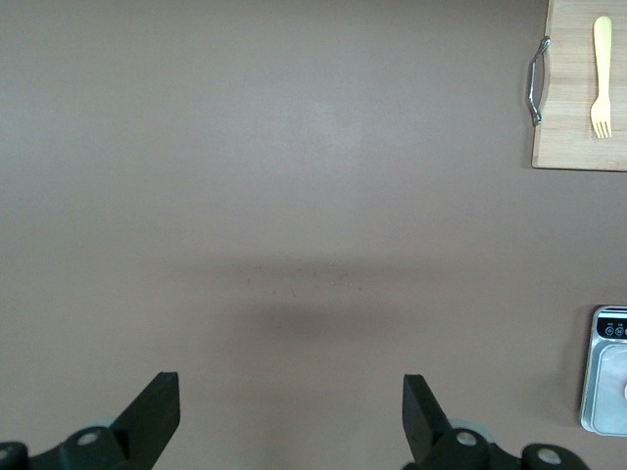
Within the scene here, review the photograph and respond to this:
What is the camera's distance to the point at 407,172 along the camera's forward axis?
1.824 feet

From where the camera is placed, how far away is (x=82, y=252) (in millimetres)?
584

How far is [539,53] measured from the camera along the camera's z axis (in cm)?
52.6

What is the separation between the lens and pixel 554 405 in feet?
1.969

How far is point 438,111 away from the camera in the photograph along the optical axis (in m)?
0.543

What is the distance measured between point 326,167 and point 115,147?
316 millimetres

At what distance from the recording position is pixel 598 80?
0.522m

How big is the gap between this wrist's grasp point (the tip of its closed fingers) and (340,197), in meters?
0.421

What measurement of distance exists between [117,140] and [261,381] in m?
0.430

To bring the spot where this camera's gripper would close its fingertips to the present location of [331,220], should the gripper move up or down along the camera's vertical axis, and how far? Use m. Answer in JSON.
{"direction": "up", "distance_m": 0.090}

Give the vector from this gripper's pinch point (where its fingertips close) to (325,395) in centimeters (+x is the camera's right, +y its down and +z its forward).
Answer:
(2.5, 18.8, 44.3)

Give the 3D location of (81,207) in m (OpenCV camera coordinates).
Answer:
(-0.358, -0.049, 0.574)

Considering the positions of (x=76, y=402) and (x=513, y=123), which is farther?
(x=76, y=402)

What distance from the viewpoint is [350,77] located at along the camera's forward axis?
53.9cm

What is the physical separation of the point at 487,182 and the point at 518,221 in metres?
0.076

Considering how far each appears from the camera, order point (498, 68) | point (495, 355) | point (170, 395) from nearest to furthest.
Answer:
point (170, 395), point (498, 68), point (495, 355)

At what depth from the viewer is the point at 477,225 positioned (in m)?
0.565

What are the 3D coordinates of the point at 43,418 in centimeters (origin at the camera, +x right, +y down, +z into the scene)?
(-45.3, 29.8, 62.5)

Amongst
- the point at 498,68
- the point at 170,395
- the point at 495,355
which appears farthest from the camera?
the point at 495,355

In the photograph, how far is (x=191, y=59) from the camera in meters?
0.540

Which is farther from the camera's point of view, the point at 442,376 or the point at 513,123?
the point at 442,376

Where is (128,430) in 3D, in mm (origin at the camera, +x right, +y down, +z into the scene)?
(-57, 58, 114)

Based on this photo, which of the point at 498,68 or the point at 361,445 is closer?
the point at 498,68

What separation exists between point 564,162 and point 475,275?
0.671 ft

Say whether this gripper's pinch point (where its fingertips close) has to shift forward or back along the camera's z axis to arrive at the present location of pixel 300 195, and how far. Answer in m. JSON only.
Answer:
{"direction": "forward", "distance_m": 0.400}

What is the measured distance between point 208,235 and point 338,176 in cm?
21.5

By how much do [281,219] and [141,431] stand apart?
46.1cm
